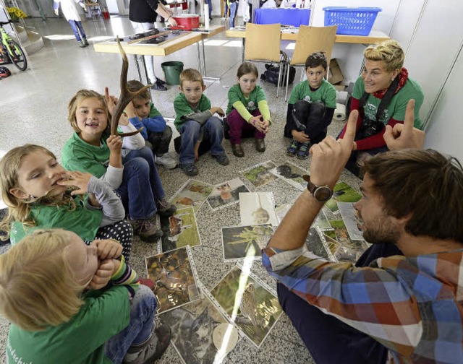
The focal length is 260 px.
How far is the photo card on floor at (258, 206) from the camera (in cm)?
169.7
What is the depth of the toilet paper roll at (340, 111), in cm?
285.2
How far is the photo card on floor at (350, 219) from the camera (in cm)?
160.6
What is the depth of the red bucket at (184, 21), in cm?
316.8
